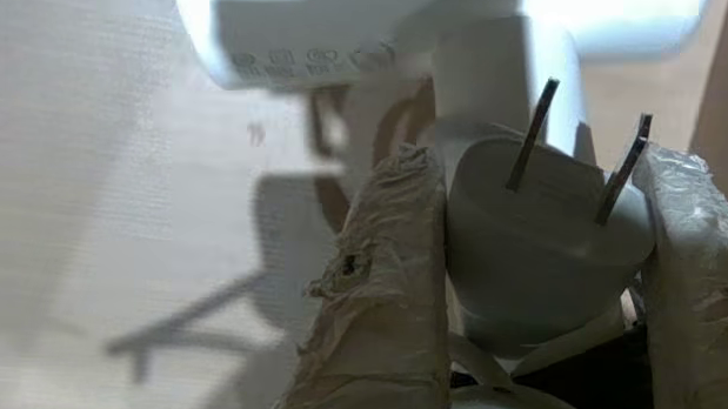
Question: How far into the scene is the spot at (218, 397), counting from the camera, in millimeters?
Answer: 291 millimeters

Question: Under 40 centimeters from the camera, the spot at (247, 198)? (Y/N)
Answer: Y

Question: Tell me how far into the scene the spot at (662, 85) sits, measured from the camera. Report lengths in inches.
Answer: 10.5 inches

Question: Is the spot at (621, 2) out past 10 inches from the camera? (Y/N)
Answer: N

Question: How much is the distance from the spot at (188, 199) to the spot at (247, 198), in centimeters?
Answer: 1.9 centimeters

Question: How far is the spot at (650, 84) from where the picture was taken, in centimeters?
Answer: 26.6 centimeters

